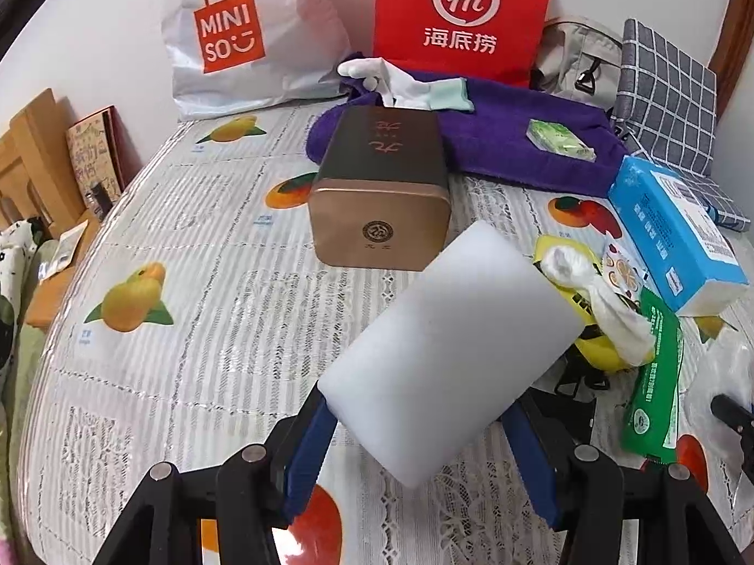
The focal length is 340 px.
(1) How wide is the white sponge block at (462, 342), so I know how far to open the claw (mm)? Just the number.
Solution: 46
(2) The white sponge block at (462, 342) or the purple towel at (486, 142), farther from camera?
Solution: purple towel
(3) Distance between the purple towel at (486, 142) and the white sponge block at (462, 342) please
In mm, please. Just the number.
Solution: 236
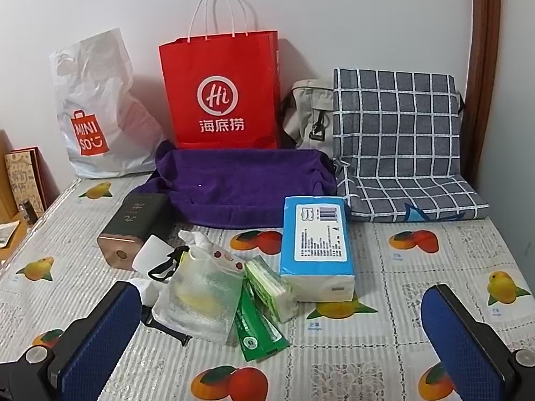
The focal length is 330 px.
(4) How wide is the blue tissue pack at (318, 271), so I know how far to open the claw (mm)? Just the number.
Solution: 87
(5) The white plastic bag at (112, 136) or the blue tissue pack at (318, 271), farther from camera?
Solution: white plastic bag
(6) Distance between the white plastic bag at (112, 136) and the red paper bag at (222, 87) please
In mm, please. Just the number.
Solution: 250
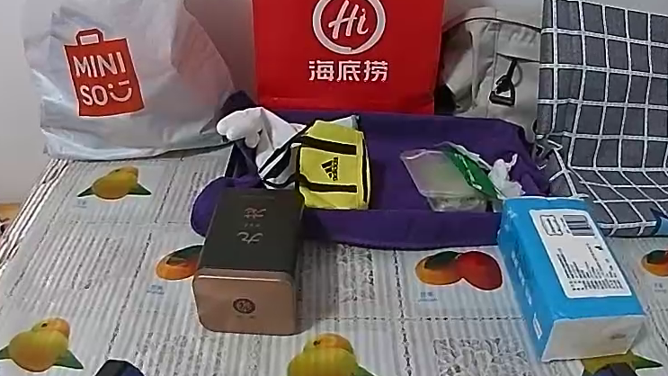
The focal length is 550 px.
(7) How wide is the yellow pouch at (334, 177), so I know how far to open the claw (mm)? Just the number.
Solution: 75
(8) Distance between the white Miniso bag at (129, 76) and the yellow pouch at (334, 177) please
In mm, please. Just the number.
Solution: 252
